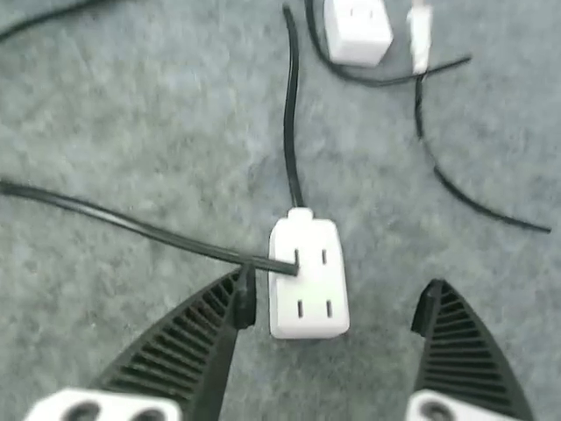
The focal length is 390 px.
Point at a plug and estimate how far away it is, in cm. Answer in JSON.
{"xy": [308, 303], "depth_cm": 16.0}
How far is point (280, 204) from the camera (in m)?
0.191
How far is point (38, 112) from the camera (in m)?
0.180
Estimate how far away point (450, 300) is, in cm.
11.2
